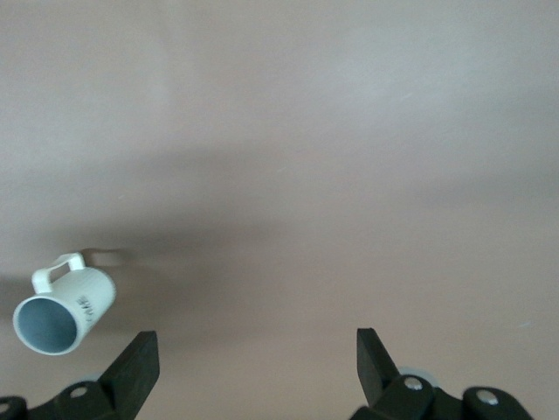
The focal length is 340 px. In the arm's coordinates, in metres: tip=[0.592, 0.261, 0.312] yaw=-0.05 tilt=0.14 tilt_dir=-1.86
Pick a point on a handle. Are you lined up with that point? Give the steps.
Handle: pixel (74, 260)
Going straight down, the gripper lands at: (279, 196)
Offset right in the picture ≈ -0.292 m
Offset up in the picture ≈ -0.088 m
Picture right, in the arm's axes = (cos(yaw), sin(yaw)) = (cos(-0.05), sin(-0.05)) = (0.999, -0.050)
Picture up, in the arm's axes = (-sin(yaw), cos(yaw)) = (0.050, 0.999)
Move = offset right * picture right + offset up * picture up = -0.292 * (0.999, -0.050) + (-0.088) * (0.050, 0.999) = (-0.296, -0.073) m
Goal = tip + move = (0.592, 0.261) + (-0.296, -0.073) = (0.296, 0.188) m
Length of the move = sqrt((-0.296)^2 + (-0.073)^2) = 0.305 m
Lined up (within 0.02 m)? 0.305 >= 0.02, so no
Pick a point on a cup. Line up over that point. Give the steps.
Cup: pixel (53, 319)
Going straight down, the gripper lands at: (279, 196)
Offset right in the picture ≈ -0.301 m
Offset up in the picture ≈ -0.152 m
Picture right, in the arm's axes = (cos(yaw), sin(yaw)) = (cos(-0.05), sin(-0.05)) = (0.999, -0.050)
Picture up, in the arm's axes = (-sin(yaw), cos(yaw)) = (0.050, 0.999)
Move = offset right * picture right + offset up * picture up = -0.301 * (0.999, -0.050) + (-0.152) * (0.050, 0.999) = (-0.308, -0.137) m
Goal = tip + move = (0.592, 0.261) + (-0.308, -0.137) = (0.284, 0.124) m
Length of the move = sqrt((-0.308)^2 + (-0.137)^2) = 0.337 m
Already lined up (within 0.02 m)? 0.337 >= 0.02, so no
